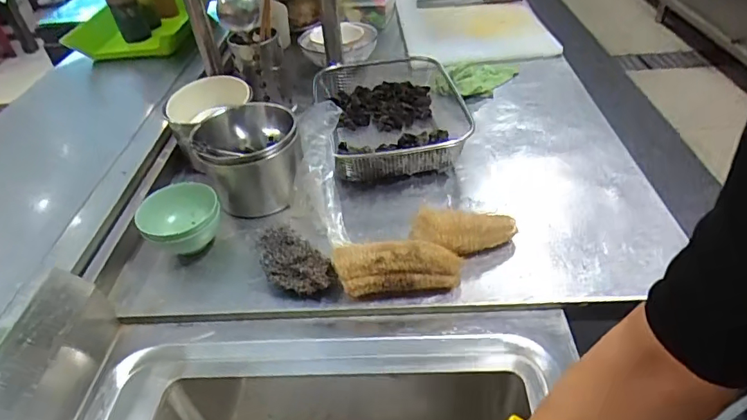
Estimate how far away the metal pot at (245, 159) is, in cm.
77.0
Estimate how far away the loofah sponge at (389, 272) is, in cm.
62.4
